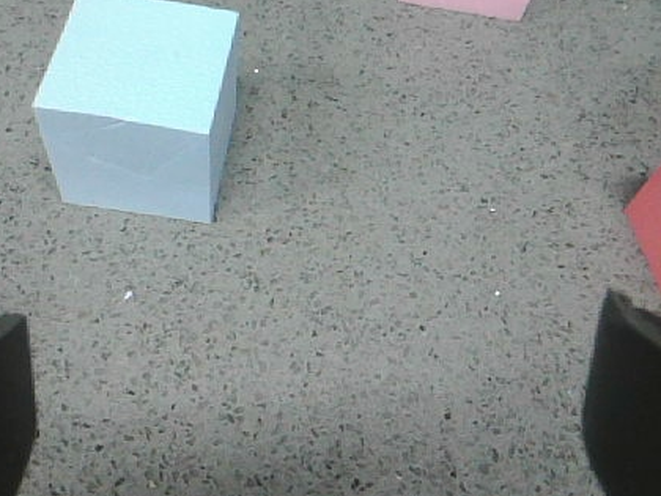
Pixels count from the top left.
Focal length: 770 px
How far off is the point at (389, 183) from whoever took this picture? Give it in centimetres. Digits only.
32.6
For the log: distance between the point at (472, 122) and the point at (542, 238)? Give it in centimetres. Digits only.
6.3
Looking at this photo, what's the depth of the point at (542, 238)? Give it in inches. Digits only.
12.6
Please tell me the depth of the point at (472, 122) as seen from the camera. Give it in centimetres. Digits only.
34.7
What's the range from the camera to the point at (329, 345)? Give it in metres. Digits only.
0.288
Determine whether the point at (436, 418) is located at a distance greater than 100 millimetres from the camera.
Yes
